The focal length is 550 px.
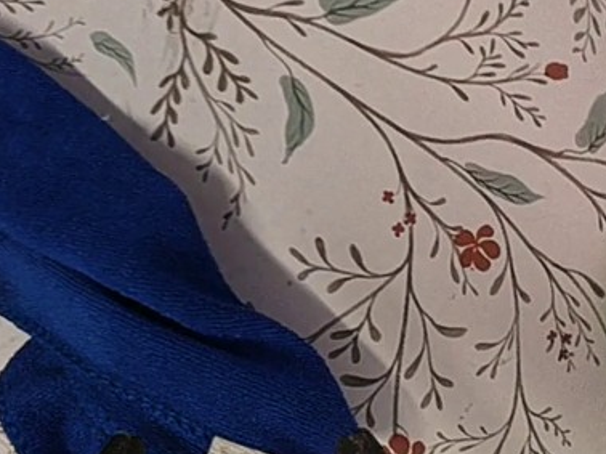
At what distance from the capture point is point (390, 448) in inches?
6.88

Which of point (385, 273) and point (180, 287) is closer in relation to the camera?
point (180, 287)

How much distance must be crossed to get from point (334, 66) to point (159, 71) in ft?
0.188

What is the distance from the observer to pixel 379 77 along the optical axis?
17.2 centimetres

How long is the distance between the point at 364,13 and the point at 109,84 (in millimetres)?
88

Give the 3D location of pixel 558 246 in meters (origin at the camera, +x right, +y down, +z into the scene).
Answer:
(0.088, 0.008, 0.175)

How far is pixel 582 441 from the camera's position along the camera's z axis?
0.178 metres

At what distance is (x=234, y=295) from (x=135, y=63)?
0.082 meters

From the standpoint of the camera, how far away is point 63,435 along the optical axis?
15.4 centimetres

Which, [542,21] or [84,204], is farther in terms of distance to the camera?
[542,21]

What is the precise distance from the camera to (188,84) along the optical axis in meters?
0.169

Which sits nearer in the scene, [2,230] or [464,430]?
[2,230]

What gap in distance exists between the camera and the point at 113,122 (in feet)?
0.553

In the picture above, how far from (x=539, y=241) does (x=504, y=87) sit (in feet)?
0.173

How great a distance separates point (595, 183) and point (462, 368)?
7.9 centimetres

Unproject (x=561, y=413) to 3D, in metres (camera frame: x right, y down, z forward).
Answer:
(0.095, 0.068, 0.177)

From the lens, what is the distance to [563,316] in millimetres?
176

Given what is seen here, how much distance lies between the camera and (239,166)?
6.72 inches

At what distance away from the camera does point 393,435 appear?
0.573 feet

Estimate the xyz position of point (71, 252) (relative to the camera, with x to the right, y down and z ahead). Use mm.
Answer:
(-61, 8, 136)

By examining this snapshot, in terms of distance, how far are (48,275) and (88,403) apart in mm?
39
